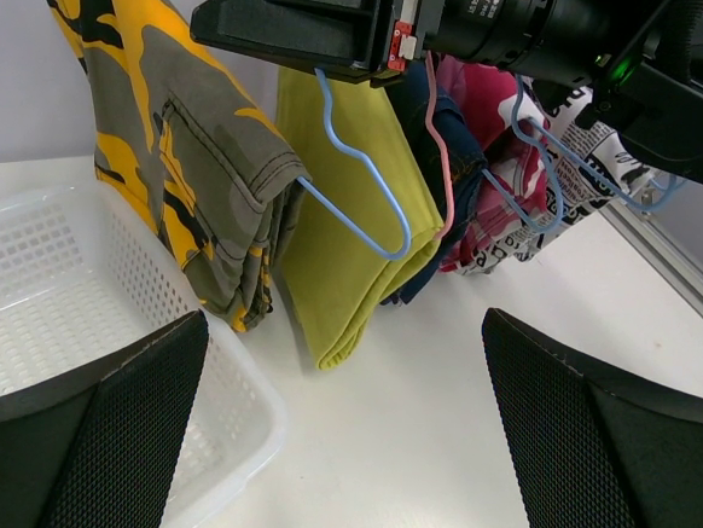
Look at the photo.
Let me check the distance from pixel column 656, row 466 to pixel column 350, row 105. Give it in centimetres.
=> 32.7
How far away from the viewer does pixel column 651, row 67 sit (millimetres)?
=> 215
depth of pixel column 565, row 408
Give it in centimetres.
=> 9.3
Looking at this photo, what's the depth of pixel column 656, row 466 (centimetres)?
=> 6.6
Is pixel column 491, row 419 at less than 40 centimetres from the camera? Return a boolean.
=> False
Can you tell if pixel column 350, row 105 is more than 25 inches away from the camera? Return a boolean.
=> False
